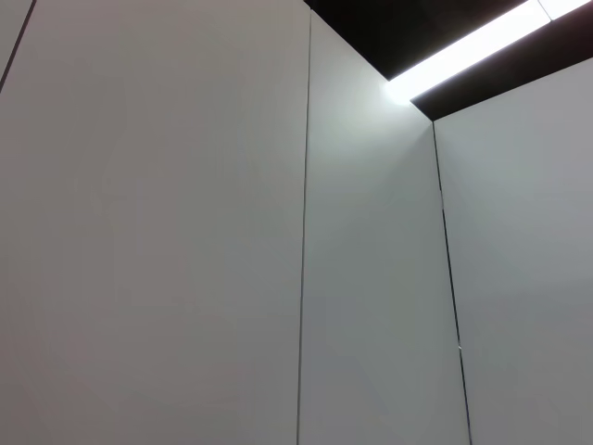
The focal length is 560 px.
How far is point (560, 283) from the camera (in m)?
0.911
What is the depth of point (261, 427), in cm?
58.3
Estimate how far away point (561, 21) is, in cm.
243.2
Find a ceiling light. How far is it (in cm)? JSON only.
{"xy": [463, 51], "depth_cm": 260.1}
